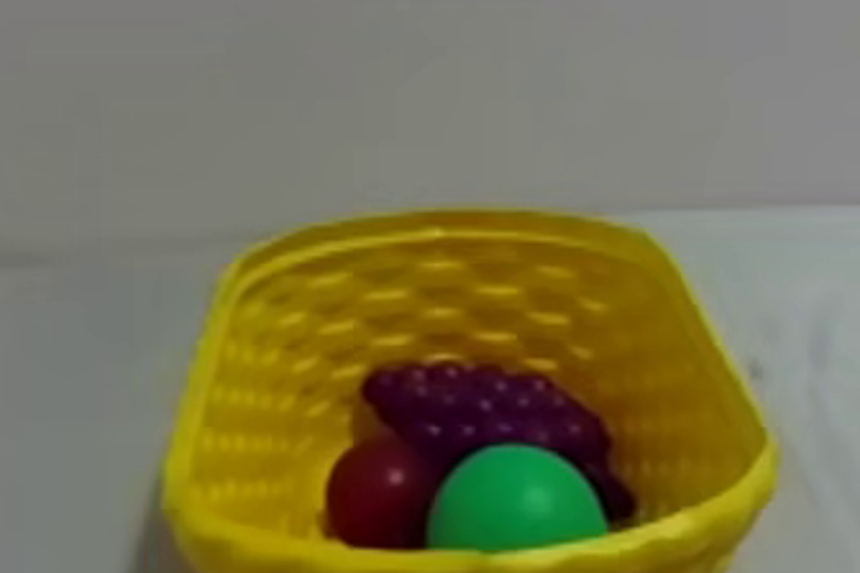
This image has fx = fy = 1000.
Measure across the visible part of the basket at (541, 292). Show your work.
Physical span ≈ 18.5 cm
Edge pixels: (172, 442), (765, 499)
Span in pixels = √((765 − 172)² + (499 − 442)²) = 596 px
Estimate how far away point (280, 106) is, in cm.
64.3
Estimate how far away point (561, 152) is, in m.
0.66
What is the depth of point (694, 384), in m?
0.35
